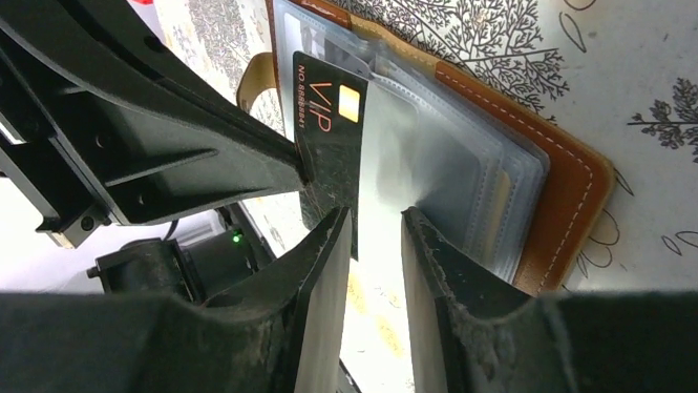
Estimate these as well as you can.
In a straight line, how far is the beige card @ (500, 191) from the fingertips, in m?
0.050
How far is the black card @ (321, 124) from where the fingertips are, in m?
0.040
